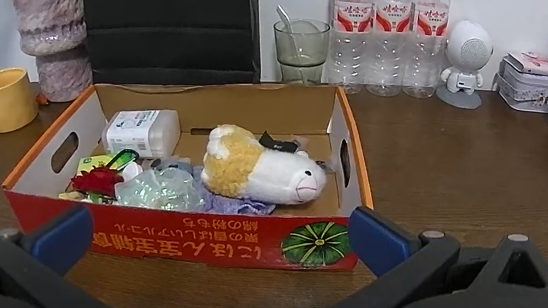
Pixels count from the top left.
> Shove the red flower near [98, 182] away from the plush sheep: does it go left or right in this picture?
Left
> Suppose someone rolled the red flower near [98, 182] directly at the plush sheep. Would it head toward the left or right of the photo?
Right
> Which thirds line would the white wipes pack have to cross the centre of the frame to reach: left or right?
Right
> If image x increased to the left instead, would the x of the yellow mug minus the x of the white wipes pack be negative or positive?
Positive
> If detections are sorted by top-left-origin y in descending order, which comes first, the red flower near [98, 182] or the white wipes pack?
The red flower
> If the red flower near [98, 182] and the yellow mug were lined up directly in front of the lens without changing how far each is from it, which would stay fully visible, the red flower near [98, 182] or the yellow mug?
The red flower
